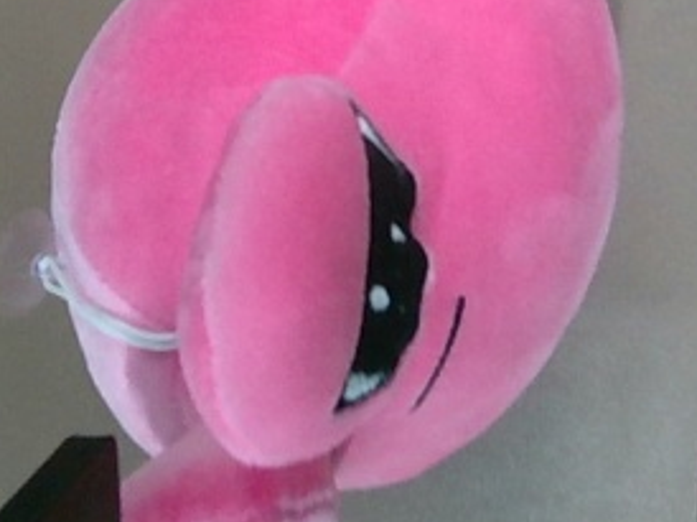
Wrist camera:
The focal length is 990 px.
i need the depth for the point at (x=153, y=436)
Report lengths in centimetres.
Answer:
I'd say 23.8 cm.
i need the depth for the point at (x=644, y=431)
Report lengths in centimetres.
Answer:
I'd say 34.9 cm.
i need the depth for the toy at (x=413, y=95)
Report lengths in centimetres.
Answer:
I'd say 20.6 cm.
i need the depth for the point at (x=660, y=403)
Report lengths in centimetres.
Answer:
I'd say 34.4 cm.
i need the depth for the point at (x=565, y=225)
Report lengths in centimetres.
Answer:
I'd say 23.7 cm.
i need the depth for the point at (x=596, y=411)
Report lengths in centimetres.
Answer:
I'd say 35.2 cm.
